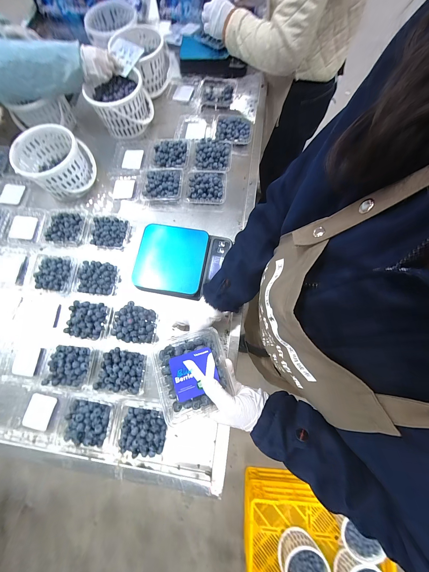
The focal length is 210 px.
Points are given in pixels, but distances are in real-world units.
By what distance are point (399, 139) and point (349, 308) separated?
12.1 cm

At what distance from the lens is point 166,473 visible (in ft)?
1.530

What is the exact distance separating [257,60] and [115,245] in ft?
2.251

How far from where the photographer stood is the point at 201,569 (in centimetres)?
108.8

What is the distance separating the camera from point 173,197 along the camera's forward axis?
2.103ft

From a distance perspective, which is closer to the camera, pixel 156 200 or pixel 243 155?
pixel 156 200

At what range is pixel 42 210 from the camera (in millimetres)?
658

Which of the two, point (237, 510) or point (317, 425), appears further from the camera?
point (237, 510)

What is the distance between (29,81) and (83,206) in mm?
348

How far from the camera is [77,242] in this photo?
62.1 centimetres

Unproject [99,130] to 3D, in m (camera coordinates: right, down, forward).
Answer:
(-0.465, -0.630, 0.864)

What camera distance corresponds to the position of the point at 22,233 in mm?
647

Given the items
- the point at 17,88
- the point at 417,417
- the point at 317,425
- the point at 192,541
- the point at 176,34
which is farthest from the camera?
the point at 192,541

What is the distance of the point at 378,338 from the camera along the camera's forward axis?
16.5cm

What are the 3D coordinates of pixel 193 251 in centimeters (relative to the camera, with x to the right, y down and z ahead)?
(-5.6, -9.3, 57.6)

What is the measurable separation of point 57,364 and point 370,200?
26.42 inches

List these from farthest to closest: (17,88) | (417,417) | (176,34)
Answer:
1. (176,34)
2. (17,88)
3. (417,417)

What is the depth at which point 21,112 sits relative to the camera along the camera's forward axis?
2.204 ft

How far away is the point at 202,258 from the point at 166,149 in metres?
0.406

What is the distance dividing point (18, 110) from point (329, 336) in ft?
3.418

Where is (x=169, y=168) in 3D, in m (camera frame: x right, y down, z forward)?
(-0.141, -0.370, 0.672)

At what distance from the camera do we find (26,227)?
0.652 metres

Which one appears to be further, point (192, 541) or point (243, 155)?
point (192, 541)
